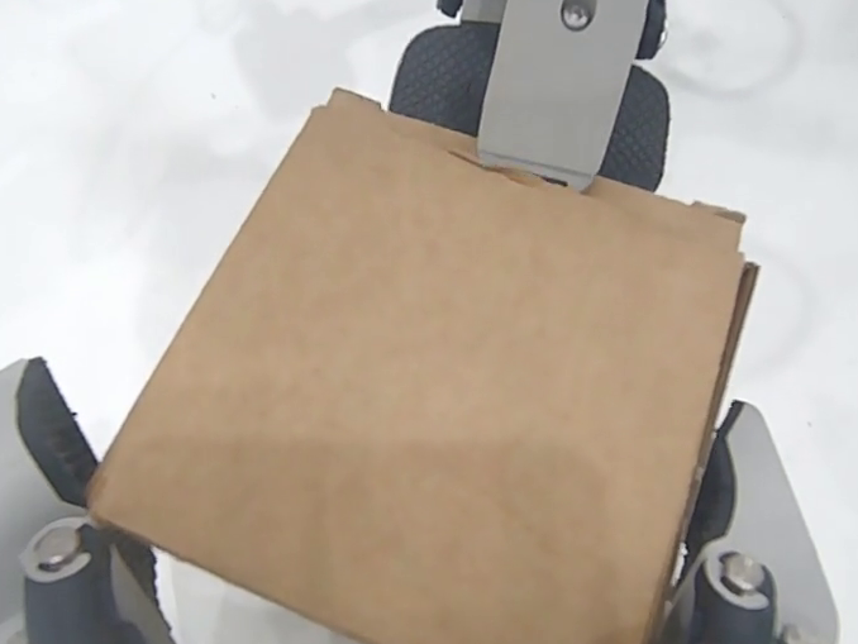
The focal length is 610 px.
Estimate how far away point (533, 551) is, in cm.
9.1
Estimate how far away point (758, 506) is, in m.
0.095
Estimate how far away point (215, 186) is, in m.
0.201
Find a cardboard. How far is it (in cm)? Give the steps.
Position in the image: (432, 406)
Edges: (183, 326), (696, 486)
Span in the image = sqrt((696 - 183)**2 + (486 - 326)**2) = 537 px
Real span ~ 8.7 cm
Distance from the camera = focal length * real span / span in the image = 610 * 8.7 / 537 = 9.9 cm
